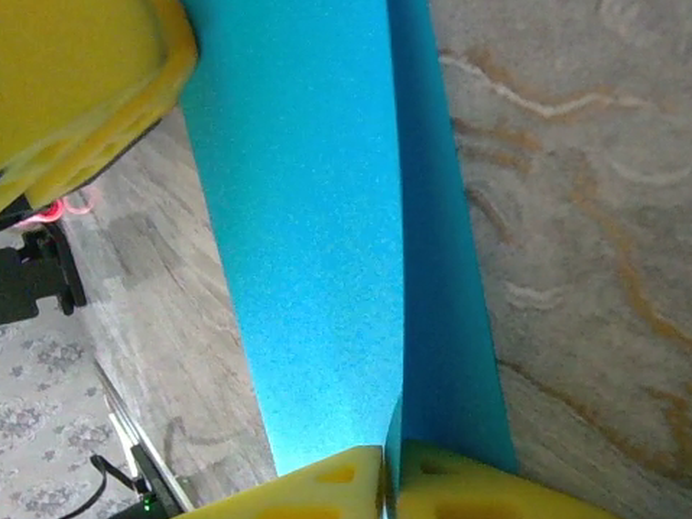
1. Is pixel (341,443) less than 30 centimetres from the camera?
yes
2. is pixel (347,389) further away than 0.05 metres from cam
yes
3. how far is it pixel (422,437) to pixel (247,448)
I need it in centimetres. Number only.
12.8
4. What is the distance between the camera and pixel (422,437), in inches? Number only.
3.5
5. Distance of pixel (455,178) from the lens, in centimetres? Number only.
6.9
